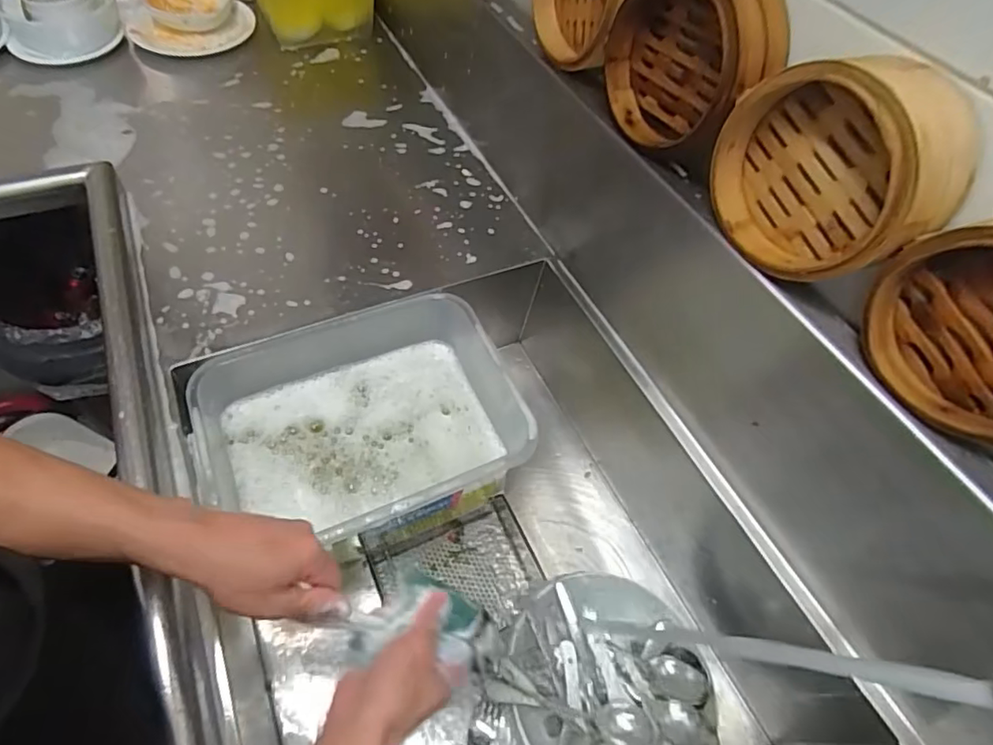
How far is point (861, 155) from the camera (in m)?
0.40
